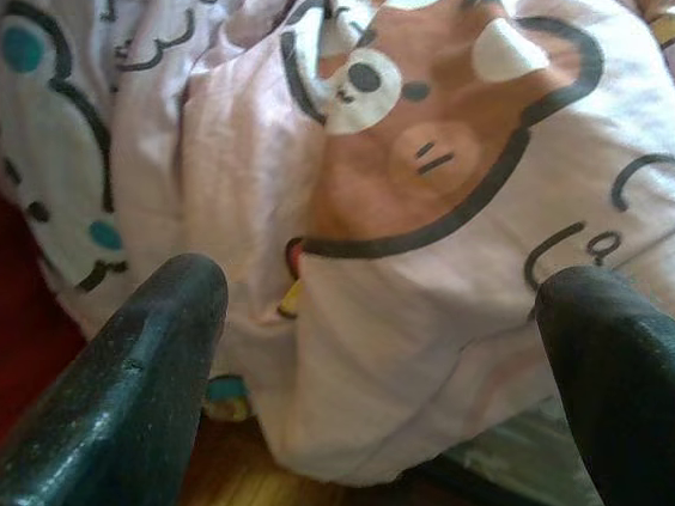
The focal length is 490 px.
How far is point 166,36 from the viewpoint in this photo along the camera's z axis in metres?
0.315

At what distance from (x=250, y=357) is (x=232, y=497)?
372mm

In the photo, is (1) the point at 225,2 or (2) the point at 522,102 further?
(1) the point at 225,2

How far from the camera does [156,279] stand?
89 mm

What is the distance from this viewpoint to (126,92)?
0.311 meters

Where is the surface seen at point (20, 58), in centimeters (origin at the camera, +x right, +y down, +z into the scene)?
(-20.7, -12.7, 31.7)

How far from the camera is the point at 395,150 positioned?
25.4 centimetres

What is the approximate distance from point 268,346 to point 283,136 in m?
0.131

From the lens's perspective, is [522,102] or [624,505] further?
[522,102]

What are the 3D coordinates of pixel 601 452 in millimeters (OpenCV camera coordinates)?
(44, 33, 77)

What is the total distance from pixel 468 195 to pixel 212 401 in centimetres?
30.5

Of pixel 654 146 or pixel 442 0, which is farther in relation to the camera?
pixel 442 0

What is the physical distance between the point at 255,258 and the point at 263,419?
0.509 feet

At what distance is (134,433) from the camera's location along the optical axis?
0.060 meters

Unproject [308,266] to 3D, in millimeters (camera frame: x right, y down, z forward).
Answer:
(-16, 7, 265)

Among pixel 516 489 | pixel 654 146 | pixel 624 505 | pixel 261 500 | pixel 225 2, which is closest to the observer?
pixel 624 505

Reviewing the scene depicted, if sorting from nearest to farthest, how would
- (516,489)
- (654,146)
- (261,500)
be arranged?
(654,146), (516,489), (261,500)

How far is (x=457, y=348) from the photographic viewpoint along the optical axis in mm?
259

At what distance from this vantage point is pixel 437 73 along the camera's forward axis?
0.262m

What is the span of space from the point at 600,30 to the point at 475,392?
0.211m

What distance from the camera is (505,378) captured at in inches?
10.50

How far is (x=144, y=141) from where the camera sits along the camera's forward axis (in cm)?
30.8
